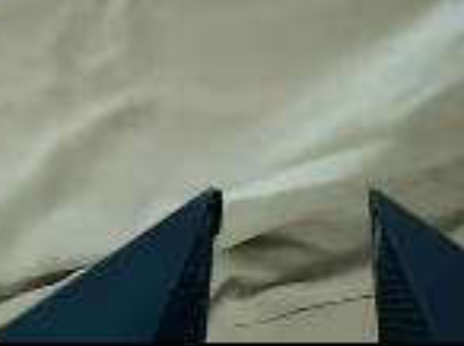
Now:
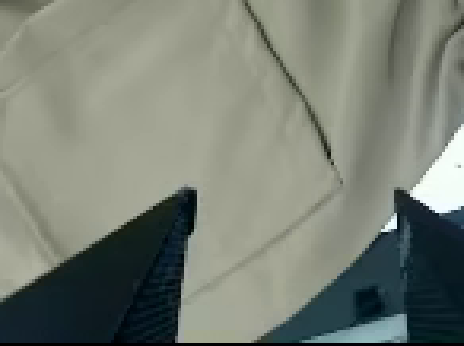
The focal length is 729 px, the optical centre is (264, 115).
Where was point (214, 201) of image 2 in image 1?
out of view
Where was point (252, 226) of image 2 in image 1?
out of view
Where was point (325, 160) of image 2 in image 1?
out of view
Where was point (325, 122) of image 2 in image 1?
out of view
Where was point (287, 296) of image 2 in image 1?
out of view
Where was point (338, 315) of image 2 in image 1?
out of view
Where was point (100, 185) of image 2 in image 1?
out of view
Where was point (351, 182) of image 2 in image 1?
out of view
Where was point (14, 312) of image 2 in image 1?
on the gripper
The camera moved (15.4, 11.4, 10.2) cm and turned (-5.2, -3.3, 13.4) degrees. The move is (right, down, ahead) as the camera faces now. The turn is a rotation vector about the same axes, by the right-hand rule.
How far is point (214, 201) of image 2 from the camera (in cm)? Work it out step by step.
In image 1: out of view, so can't triangulate
Depth ≈ 33.4 cm
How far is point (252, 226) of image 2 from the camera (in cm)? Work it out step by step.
In image 1: out of view, so can't triangulate
Depth ≈ 32.7 cm
